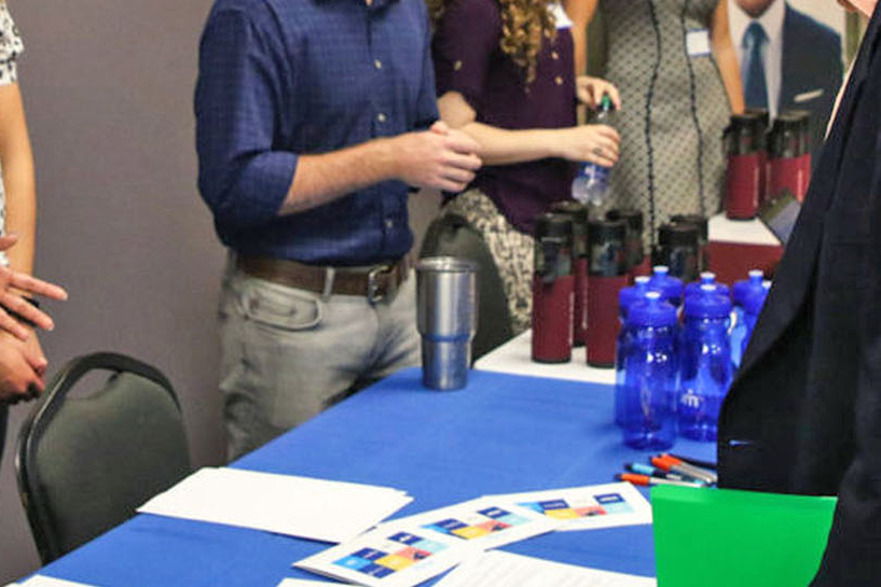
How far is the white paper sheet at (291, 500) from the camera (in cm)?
208.2
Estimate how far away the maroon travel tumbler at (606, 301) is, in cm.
279.9
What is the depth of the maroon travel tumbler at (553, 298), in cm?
282.2
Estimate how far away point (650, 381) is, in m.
2.361
